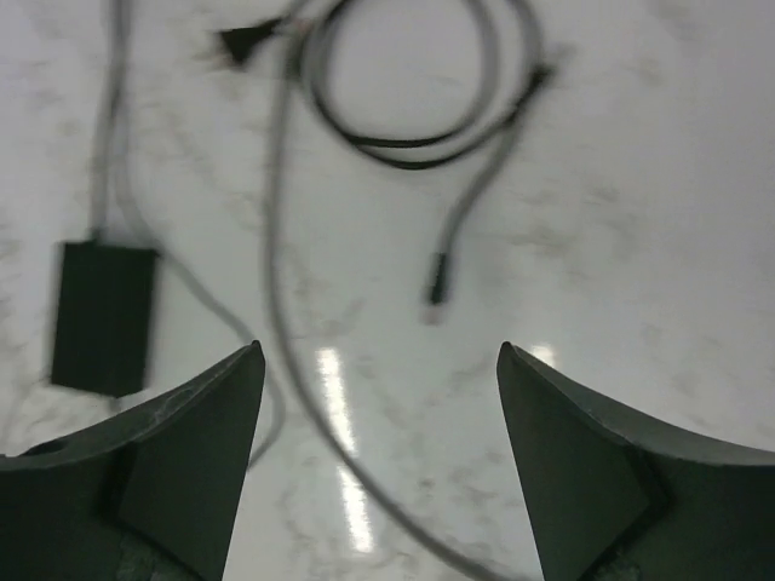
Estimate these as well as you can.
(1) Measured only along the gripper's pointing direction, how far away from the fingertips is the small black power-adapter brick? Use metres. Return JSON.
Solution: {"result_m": 0.133}
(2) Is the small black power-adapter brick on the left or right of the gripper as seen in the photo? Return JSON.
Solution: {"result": "left"}
